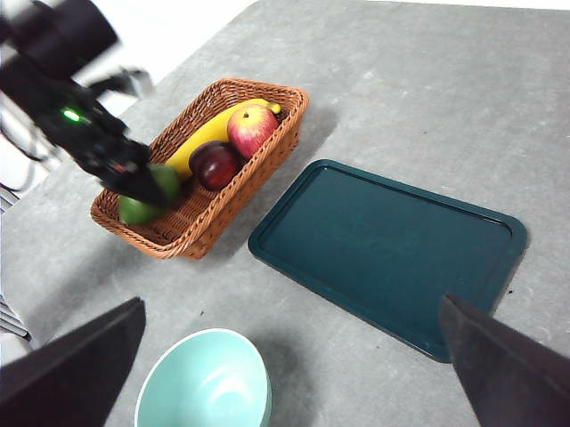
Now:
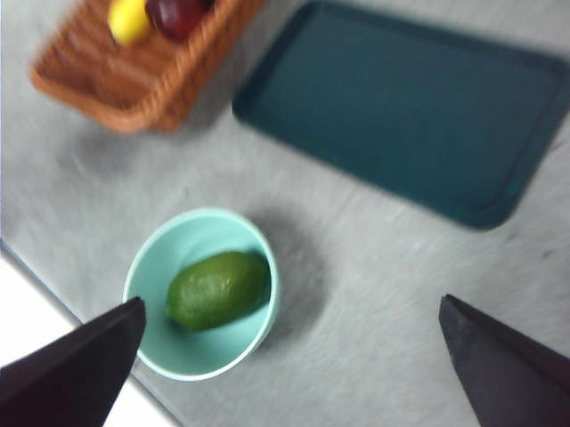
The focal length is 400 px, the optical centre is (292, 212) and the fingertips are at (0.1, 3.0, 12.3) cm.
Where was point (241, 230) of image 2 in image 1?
[244, 349]
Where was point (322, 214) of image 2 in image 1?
[315, 339]
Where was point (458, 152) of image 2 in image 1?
[428, 291]
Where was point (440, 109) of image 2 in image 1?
[415, 253]
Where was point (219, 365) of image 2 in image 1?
out of view
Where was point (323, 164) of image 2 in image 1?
[318, 293]
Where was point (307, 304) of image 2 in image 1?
[295, 424]
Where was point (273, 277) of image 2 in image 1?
[267, 392]
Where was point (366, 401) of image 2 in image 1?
out of view
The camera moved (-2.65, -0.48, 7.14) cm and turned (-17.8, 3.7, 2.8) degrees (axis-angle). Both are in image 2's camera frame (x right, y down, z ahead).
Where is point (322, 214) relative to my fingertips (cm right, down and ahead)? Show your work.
In image 1: (315, 339)
Lens distortion: small
Corrected for the turn = (315, 339) rotated by (17.8, -3.7, -2.8) degrees = (291, 210)
Disparity in x = 291 - 322 = -31 px
Pixels from centre = 291 - 292 = -1 px
Depth = (focal length * move right - pixels from centre * move ahead) / disparity = (400 * (-2.65) - (-1) * 7.14) / (-31) = (-1060 - (-7.14)) / (-31) = -1052.86 / (-31) = 34.0 cm
Right of the camera = (x - centre x) * depth / focal length = (322 - 292) * 34.0 / 400 = 2.5 cm
Down from the camera = (y - centre y) * depth / focal length = (214 - 212) * 34.0 / 400 = 0.2 cm
Offset = (right, down, depth) - fingertips = (2.5, 0.2, 34.0) - (0.1, 3.0, 12.3) = (2.4, -2.8, 21.7) cm
Between the fingers? no
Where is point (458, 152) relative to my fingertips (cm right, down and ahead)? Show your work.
In image 1: (428, 291)
Lens distortion: small
Corrected for the turn = (428, 291) rotated by (17.8, -3.7, -2.8) degrees = (399, 159)
Disparity in x = 399 - 458 = -59 px
Pixels from centre = 399 - 292 = 107 px
Depth = (focal length * move right - pixels from centre * move ahead) / disparity = (400 * (-2.65) - 107 * 7.14) / (-59) = (-1060 - 763.98) / (-59) = -1823.98 / (-59) = 30.9 cm
Right of the camera = (x - centre x) * depth / focal length = (458 - 292) * 30.9 / 400 = 12.8 cm
Down from the camera = (y - centre y) * depth / focal length = (152 - 212) * 30.9 / 400 = -4.6 cm
Offset = (right, down, depth) - fingertips = (12.8, -4.6, 30.9) - (0.1, 3.0, 12.3) = (12.7, -7.6, 18.6) cm
Between the fingers? no
